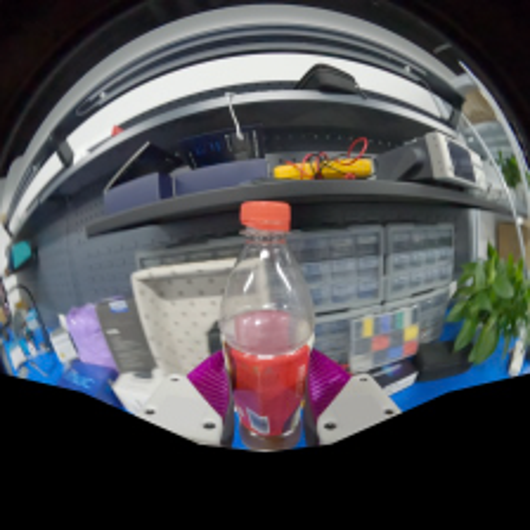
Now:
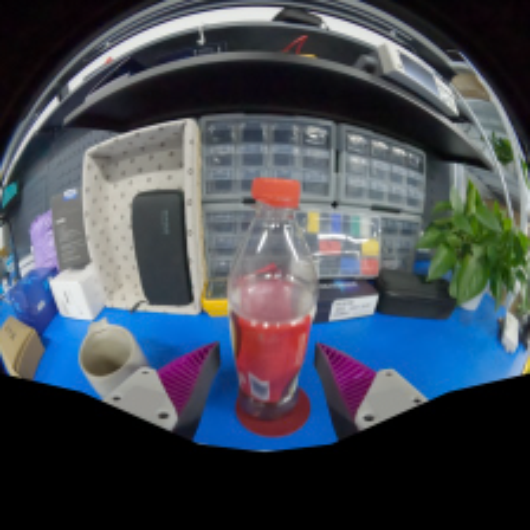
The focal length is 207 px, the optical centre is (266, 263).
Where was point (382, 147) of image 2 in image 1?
[420, 237]
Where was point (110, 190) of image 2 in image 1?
[167, 307]
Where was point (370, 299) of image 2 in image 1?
[411, 377]
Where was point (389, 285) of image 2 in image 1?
[425, 362]
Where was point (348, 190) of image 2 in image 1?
[394, 288]
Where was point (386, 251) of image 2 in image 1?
[422, 326]
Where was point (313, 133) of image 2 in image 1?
[364, 243]
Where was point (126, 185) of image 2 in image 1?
[187, 305]
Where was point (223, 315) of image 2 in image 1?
hidden
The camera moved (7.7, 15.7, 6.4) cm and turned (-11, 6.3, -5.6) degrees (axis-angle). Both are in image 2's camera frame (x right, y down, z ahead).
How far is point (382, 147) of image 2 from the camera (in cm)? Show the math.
In image 1: (420, 237)
Lens distortion: too large to triangulate
Depth by eye ~ 35.6 cm
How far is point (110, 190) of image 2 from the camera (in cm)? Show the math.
In image 1: (167, 307)
Lens distortion: too large to triangulate
Depth by eye ~ 33.5 cm
